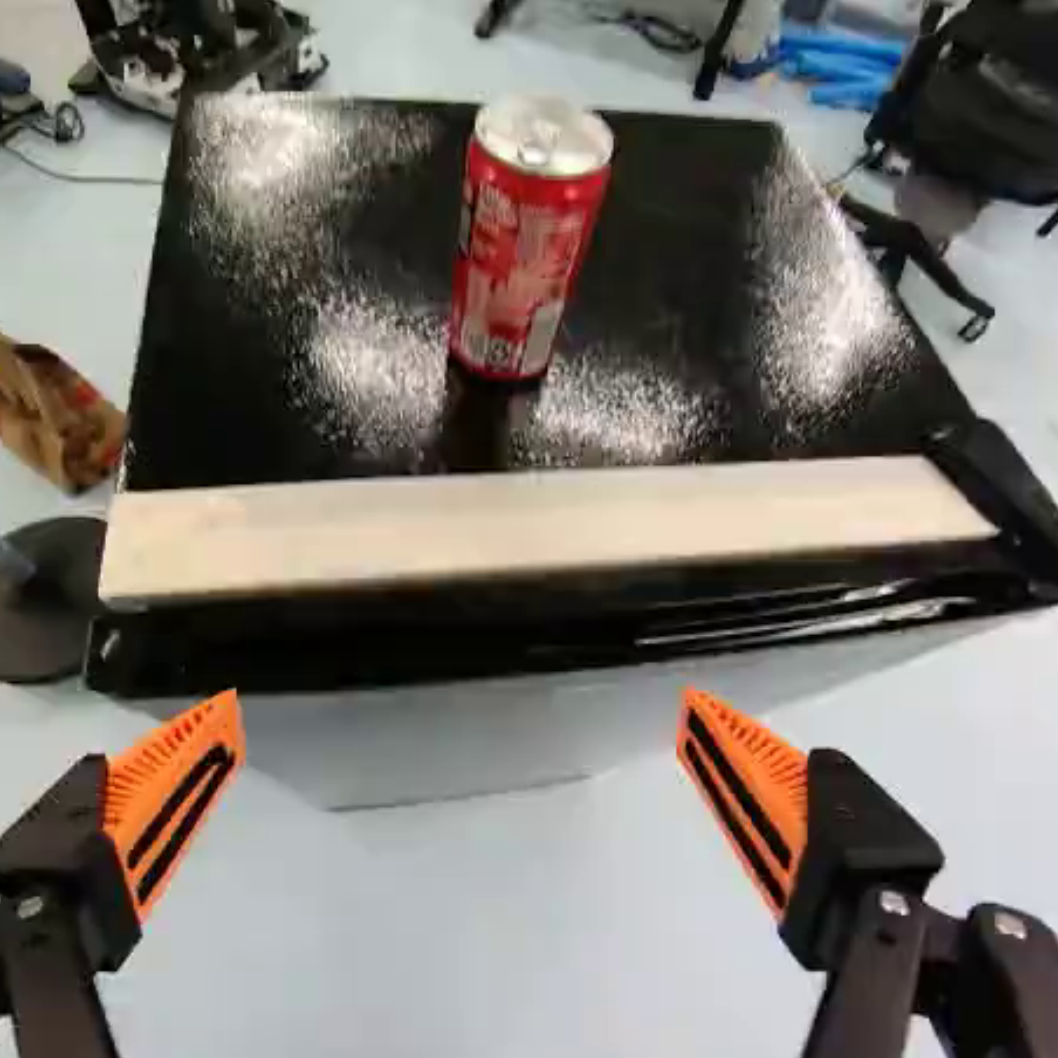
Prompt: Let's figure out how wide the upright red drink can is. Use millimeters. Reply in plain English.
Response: Looks like 57 millimeters.

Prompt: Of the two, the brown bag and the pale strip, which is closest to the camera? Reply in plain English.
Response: The pale strip is the nearer one.

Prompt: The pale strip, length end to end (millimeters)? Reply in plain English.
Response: About 424 millimeters.

